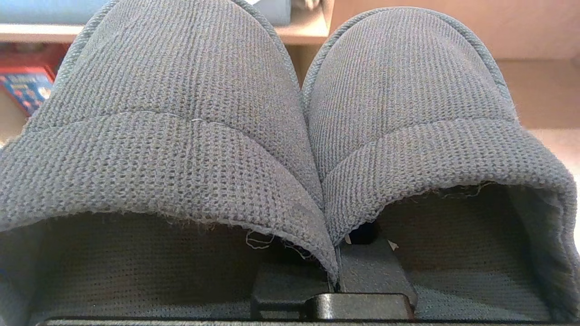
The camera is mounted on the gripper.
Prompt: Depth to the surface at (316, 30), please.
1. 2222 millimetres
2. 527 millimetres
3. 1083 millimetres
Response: 2

